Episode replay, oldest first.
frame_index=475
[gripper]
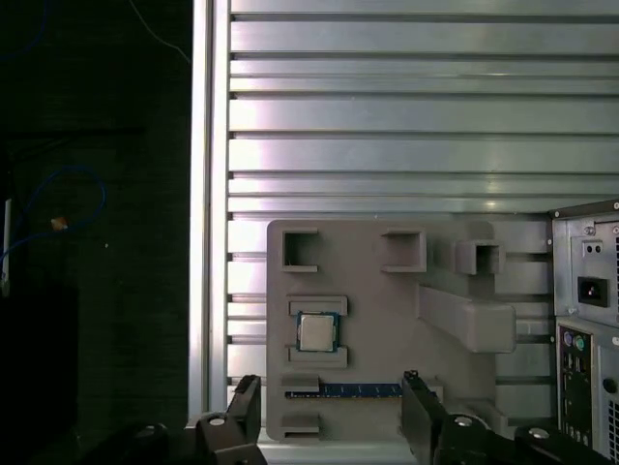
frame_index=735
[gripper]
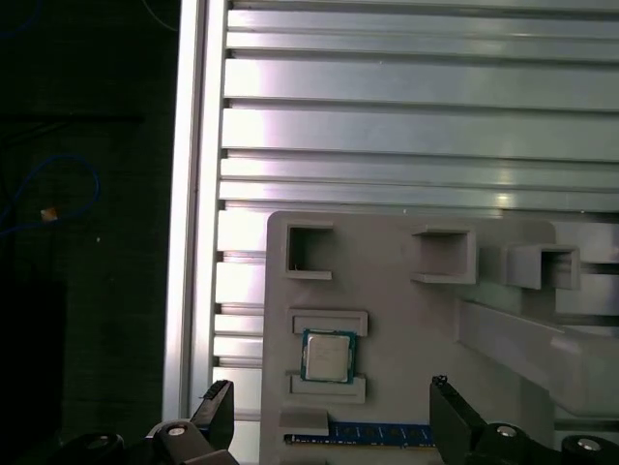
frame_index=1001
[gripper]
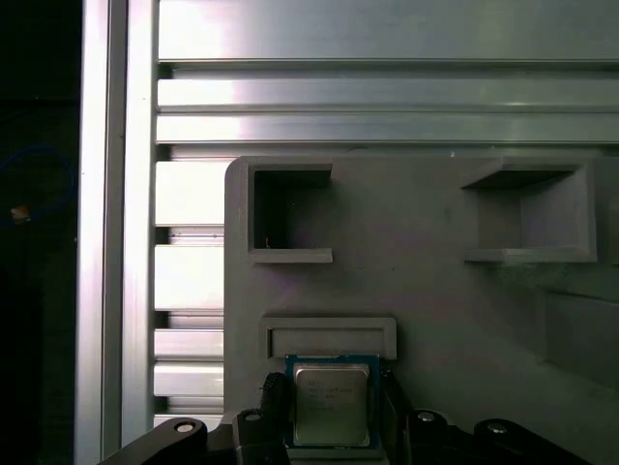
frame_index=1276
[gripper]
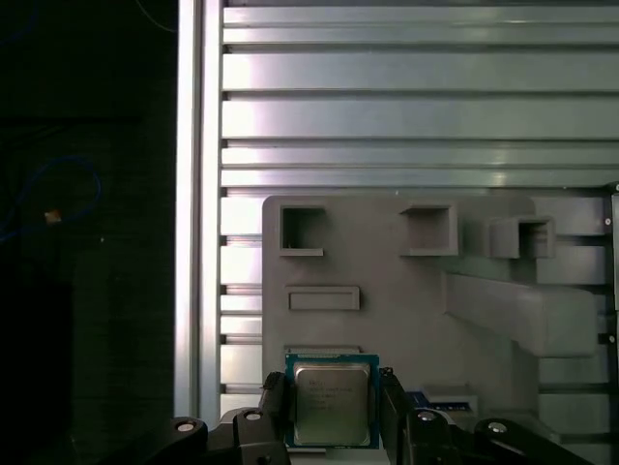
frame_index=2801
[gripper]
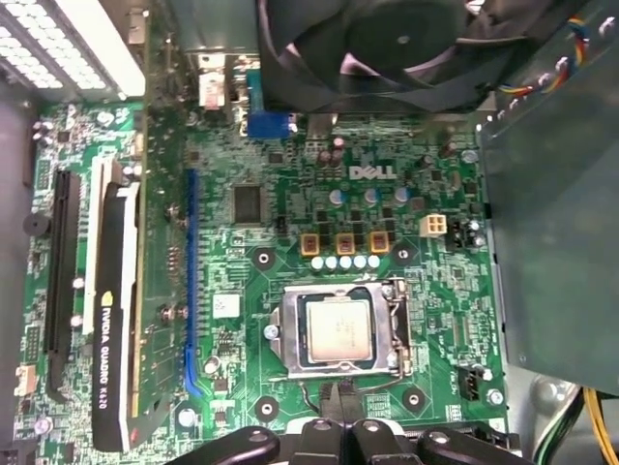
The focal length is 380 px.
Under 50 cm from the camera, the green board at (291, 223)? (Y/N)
Y
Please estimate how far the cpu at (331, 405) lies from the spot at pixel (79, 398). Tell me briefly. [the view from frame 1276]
About 128.5 cm.
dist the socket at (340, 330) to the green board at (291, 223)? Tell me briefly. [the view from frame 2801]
Looks like 6.2 cm.
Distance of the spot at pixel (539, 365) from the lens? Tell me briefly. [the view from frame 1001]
Close to 17.2 cm.
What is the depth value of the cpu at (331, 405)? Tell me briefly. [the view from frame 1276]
About 14.8 cm.
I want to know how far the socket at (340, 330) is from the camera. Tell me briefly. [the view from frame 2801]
Estimated at 19.3 cm.
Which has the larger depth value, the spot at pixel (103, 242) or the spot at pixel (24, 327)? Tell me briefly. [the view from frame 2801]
The spot at pixel (24, 327) is the farther one.
